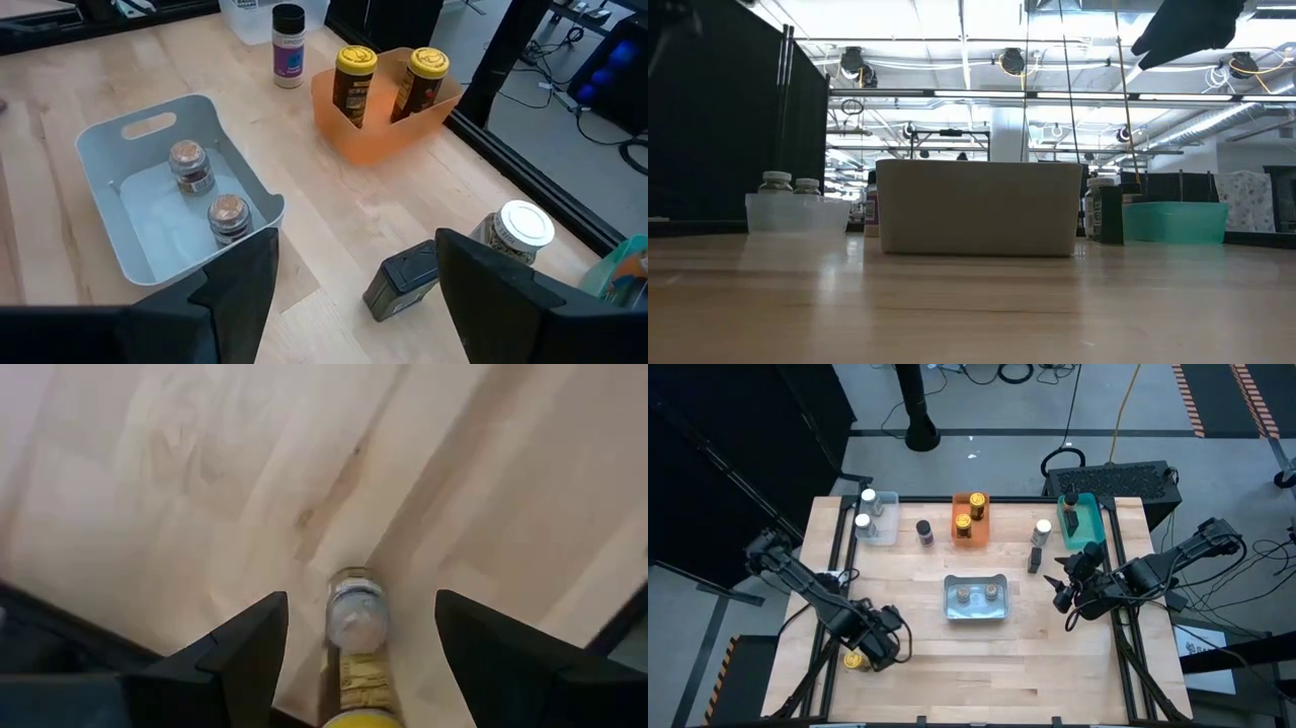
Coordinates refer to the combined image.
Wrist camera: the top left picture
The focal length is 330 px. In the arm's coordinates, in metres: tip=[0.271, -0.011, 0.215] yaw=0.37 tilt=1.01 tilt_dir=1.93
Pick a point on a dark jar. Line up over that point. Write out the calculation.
Dark jar: at (406, 283)
Spot straight below the gripper: (330, 359)
Error right in the picture ~ 0.056 m
Error up in the picture ~ 0.042 m
Picture right, in the arm's axes = (cos(yaw), sin(yaw)) = (cos(0.37), sin(0.37)) = (0.932, 0.362)
Picture up, in the arm's axes = (-sin(yaw), cos(yaw)) = (-0.362, 0.932)
Move = error right * picture right + error up * picture up = 0.056 * (0.932, 0.362) + 0.042 * (-0.362, 0.932) = (0.037, 0.059) m
Target = tip + move = (0.271, -0.011) + (0.037, 0.059) = (0.308, 0.048) m
Distance to move = sqrt(0.037**2 + 0.059**2) = 0.070 m
Lined up before moving (within 0.02 m)? 0.070 >= 0.02, so no
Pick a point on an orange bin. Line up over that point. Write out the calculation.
Orange bin: at (380, 137)
Spot straight below the gripper: (330, 359)
Error right in the picture ~ 0.057 m
Error up in the picture ~ 0.231 m
Picture right, in the arm's axes = (cos(yaw), sin(yaw)) = (cos(0.37), sin(0.37)) = (0.932, 0.362)
Picture up, in the arm's axes = (-sin(yaw), cos(yaw)) = (-0.362, 0.932)
Move = error right * picture right + error up * picture up = 0.057 * (0.932, 0.362) + 0.231 * (-0.362, 0.932) = (-0.030, 0.236) m
Target = tip + move = (0.271, -0.011) + (-0.030, 0.236) = (0.241, 0.225) m
Distance to move = sqrt((-0.030)**2 + 0.236**2) = 0.238 m
Lined up before moving (within 0.02 m)? 0.238 >= 0.02, so no
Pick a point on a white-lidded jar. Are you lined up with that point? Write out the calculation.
White-lidded jar: at (517, 233)
Spot straight below the gripper: (330, 359)
Error right in the picture ~ 0.147 m
Error up in the picture ~ 0.078 m
Picture right, in the arm's axes = (cos(yaw), sin(yaw)) = (cos(0.37), sin(0.37)) = (0.932, 0.362)
Picture up, in the arm's axes = (-sin(yaw), cos(yaw)) = (-0.362, 0.932)
Move = error right * picture right + error up * picture up = 0.147 * (0.932, 0.362) + 0.078 * (-0.362, 0.932) = (0.109, 0.126) m
Target = tip + move = (0.271, -0.011) + (0.109, 0.126) = (0.380, 0.115) m
Distance to move = sqrt(0.109**2 + 0.126**2) = 0.167 m
Lined up (within 0.02 m)? 0.167 >= 0.02, so no
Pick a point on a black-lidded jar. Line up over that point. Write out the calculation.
Black-lidded jar: at (288, 41)
Spot straight below the gripper: (330, 359)
Error right in the picture ~ -0.060 m
Error up in the picture ~ 0.381 m
Picture right, in the arm's axes = (cos(yaw), sin(yaw)) = (cos(0.37), sin(0.37)) = (0.932, 0.362)
Picture up, in the arm's axes = (-sin(yaw), cos(yaw)) = (-0.362, 0.932)
Move = error right * picture right + error up * picture up = -0.060 * (0.932, 0.362) + 0.381 * (-0.362, 0.932) = (-0.194, 0.333) m
Target = tip + move = (0.271, -0.011) + (-0.194, 0.333) = (0.077, 0.322) m
Distance to move = sqrt((-0.194)**2 + 0.333**2) = 0.385 m
Lined up before moving (within 0.02 m)? 0.385 >= 0.02, so no
